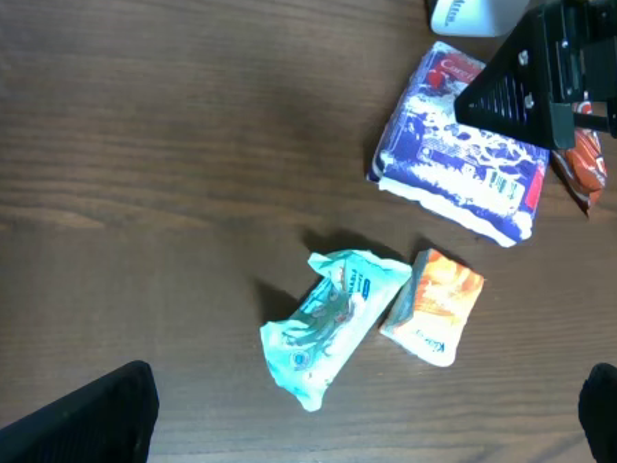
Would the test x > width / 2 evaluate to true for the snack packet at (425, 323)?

Yes

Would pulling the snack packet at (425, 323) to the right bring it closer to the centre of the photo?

No

